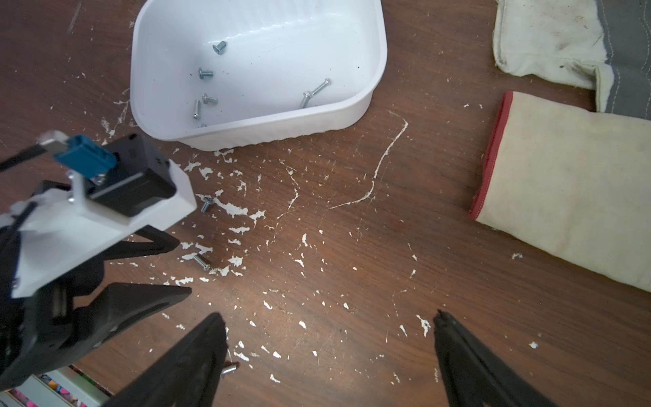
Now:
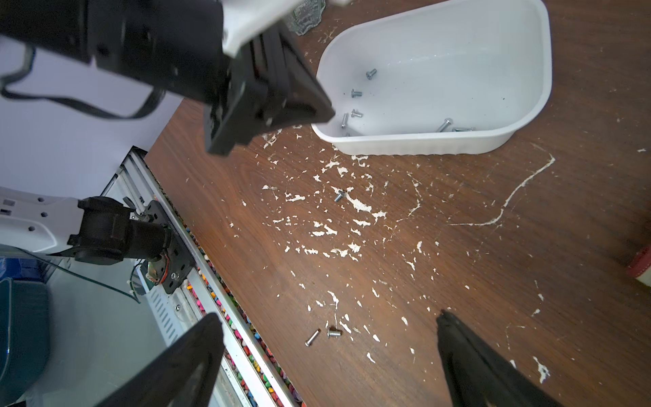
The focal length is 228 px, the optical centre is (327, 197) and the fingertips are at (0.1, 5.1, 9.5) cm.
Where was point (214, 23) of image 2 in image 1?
out of view
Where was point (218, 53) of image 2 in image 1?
out of view
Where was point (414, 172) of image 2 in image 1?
[287, 159]
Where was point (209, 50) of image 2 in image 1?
out of view
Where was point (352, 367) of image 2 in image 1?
[257, 398]
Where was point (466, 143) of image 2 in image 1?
[326, 118]
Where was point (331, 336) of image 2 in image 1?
[227, 373]
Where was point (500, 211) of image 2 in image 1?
[372, 184]
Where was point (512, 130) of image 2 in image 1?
[363, 97]
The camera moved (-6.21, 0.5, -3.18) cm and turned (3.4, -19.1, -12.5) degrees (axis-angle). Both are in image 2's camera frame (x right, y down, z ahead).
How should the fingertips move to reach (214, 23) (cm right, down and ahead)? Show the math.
In image 1: out of view, so can't triangulate
Depth by eye ≈ 11.7 cm
Right of the camera ≈ -5.8 cm
Down from the camera ≈ -8.3 cm
From the fingertips = (right, down, depth) − fingertips = (-5.8, -8.3, 11.7) − (0.1, 5.1, 9.5) = (-5.9, -13.4, 2.2) cm
Would closing now pinch that exact spot? no
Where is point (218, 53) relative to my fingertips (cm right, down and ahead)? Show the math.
In image 1: out of view, so can't triangulate
Depth by eye ≈ 11.9 cm
Right of the camera ≈ -5.7 cm
Down from the camera ≈ -7.0 cm
From the fingertips = (right, down, depth) − fingertips = (-5.7, -7.0, 11.9) − (0.1, 5.1, 9.5) = (-5.8, -12.1, 2.4) cm
Would closing now pinch that exact spot? no
